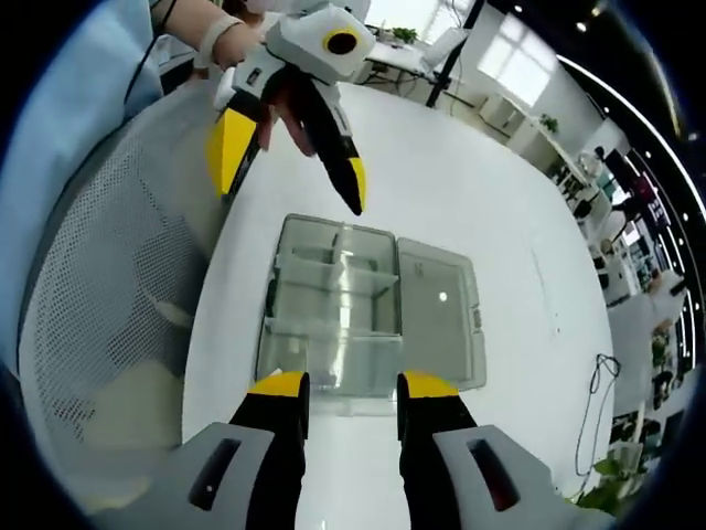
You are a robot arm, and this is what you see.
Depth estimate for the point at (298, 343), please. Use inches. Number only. 8.3
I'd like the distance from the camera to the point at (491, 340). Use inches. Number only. 10.7
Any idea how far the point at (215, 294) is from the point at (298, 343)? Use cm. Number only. 10.0
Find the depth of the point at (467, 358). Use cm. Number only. 22.4
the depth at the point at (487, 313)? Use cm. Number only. 29.0
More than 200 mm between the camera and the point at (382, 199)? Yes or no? Yes.
